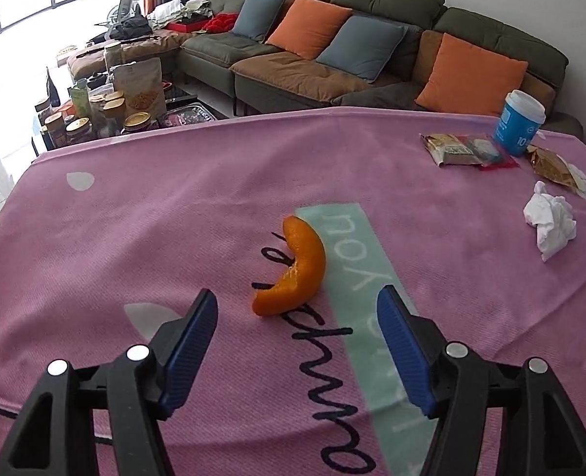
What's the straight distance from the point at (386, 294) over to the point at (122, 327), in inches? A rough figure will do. 5
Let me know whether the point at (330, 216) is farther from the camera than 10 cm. yes
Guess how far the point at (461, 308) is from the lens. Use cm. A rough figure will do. 15
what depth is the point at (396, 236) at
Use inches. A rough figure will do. 7
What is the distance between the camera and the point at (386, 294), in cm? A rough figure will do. 11
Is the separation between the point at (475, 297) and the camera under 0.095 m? no
